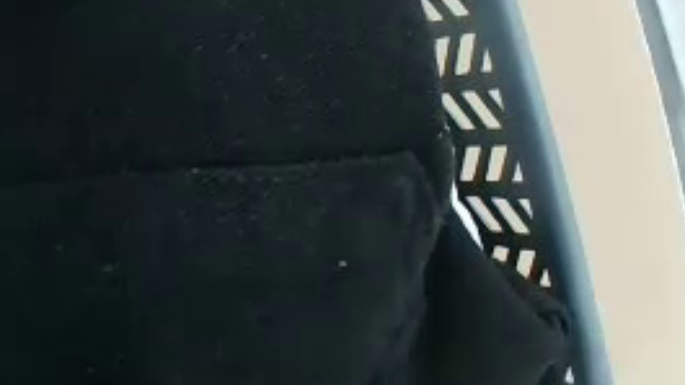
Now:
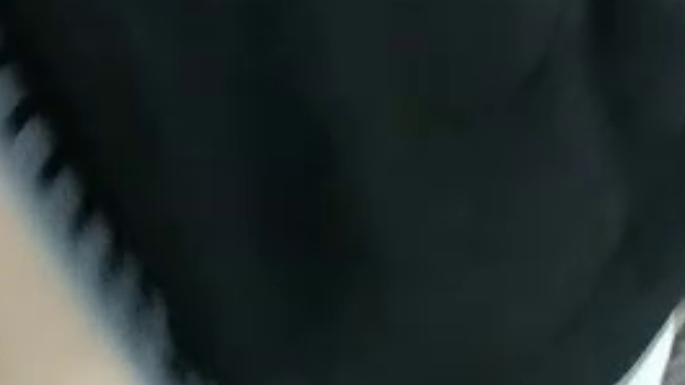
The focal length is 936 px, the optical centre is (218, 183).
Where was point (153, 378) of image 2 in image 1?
out of view
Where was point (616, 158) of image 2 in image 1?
out of view
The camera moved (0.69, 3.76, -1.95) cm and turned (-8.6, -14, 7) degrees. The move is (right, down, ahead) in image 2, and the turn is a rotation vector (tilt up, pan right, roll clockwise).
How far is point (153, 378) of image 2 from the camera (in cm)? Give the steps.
Match in image 1: out of view, so can't triangulate
Depth by eye ≈ 24.3 cm
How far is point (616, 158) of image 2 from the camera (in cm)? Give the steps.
Match in image 1: out of view, so can't triangulate
Depth by eye ≈ 21.1 cm
